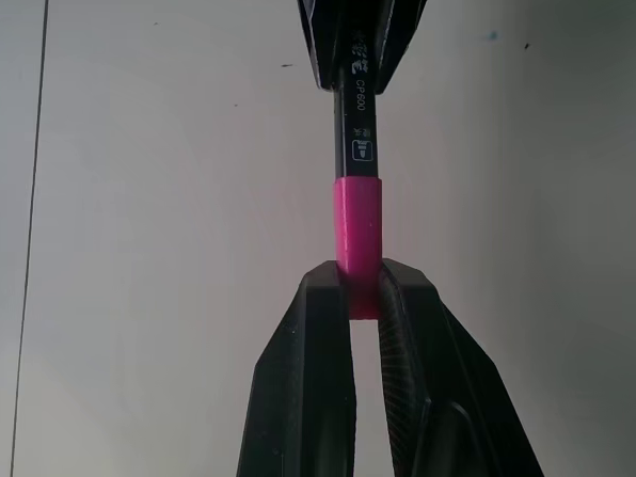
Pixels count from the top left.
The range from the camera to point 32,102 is 0.199 m.
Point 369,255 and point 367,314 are 0.013 m apart.
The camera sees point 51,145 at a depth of 0.190 m.
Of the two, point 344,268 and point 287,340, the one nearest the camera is point 287,340.
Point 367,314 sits 0.093 m from the camera.
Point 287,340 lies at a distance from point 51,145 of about 0.177 m.
